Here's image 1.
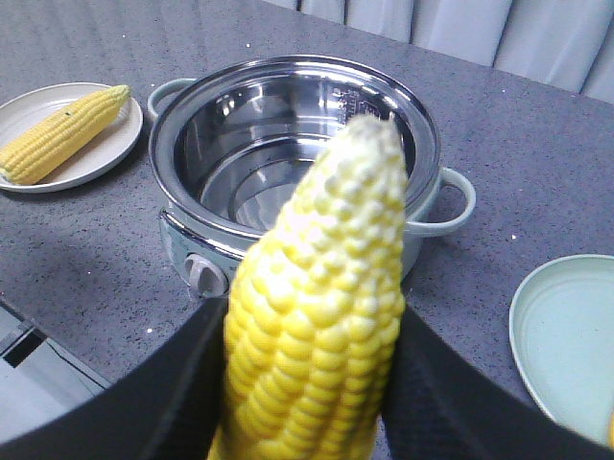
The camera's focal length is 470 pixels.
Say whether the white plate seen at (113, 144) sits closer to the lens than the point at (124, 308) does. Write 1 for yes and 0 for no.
0

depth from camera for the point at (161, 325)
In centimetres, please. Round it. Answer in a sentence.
In camera coordinates, the point at (161, 325) has a depth of 43 cm.

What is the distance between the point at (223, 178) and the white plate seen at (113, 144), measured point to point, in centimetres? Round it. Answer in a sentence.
In the real scene, the point at (223, 178) and the white plate seen at (113, 144) are separated by 19 cm, point to point.

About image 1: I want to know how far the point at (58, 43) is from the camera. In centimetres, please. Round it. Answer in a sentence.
Along the camera's viewing axis, the point at (58, 43) is 76 cm out.

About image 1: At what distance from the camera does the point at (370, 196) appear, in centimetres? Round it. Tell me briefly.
The depth at the point at (370, 196) is 9 cm.

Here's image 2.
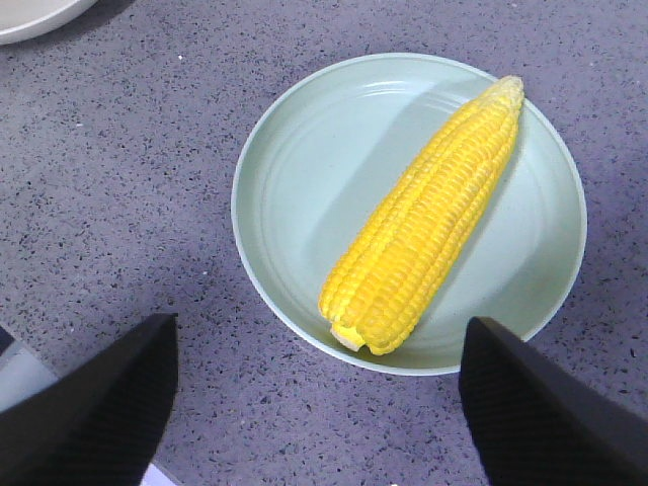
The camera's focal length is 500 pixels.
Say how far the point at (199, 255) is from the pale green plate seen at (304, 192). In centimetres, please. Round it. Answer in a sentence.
The pale green plate seen at (304, 192) lies at a distance from the point at (199, 255) of about 7 cm.

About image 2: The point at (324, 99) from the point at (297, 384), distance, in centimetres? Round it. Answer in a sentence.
The Euclidean distance from the point at (324, 99) to the point at (297, 384) measures 17 cm.

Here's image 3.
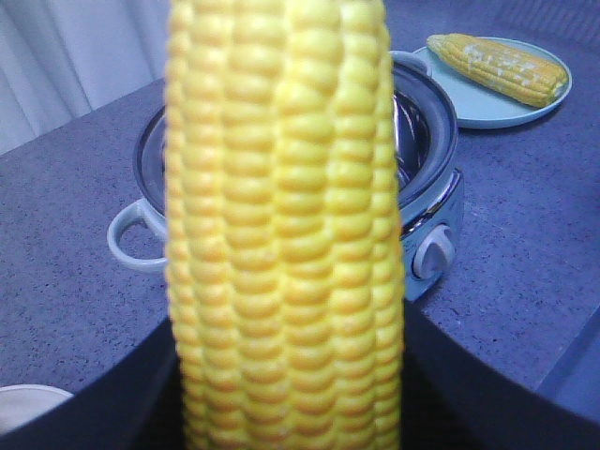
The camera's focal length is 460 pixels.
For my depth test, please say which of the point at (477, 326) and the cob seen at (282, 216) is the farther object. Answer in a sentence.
As for the point at (477, 326) and the cob seen at (282, 216), the farther away is the point at (477, 326).

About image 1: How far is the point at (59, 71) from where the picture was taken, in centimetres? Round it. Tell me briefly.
The point at (59, 71) sits 70 cm from the camera.

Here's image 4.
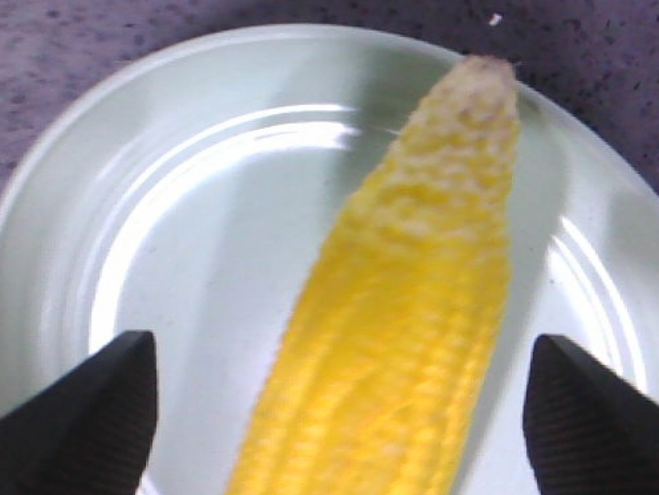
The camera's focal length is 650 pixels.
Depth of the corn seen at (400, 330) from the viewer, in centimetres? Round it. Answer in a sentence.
Measured from the camera, the corn seen at (400, 330) is 12 cm away.

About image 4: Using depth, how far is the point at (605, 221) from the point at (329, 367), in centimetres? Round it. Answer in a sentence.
The distance separating the point at (605, 221) and the point at (329, 367) is roughly 7 cm.

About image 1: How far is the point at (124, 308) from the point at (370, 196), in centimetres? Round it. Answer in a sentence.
As the crow flies, the point at (124, 308) to the point at (370, 196) is 40 cm.

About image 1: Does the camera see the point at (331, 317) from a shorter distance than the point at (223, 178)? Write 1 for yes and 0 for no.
1

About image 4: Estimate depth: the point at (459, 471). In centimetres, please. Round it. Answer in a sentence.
Along the camera's viewing axis, the point at (459, 471) is 18 cm out.

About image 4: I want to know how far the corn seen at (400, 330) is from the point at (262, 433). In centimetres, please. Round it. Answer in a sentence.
The Euclidean distance from the corn seen at (400, 330) to the point at (262, 433) measures 4 cm.

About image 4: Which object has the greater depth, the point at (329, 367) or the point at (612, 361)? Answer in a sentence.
Between the point at (329, 367) and the point at (612, 361), the one lying at greater depth is the point at (612, 361).

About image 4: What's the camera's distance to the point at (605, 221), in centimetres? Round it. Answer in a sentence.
The camera is separated from the point at (605, 221) by 14 cm.

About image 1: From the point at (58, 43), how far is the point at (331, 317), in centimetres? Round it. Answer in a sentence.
The 3D distance between the point at (58, 43) and the point at (331, 317) comes to 83 cm.

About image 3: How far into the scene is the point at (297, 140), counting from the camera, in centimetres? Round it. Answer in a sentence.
The camera is separated from the point at (297, 140) by 7 cm.

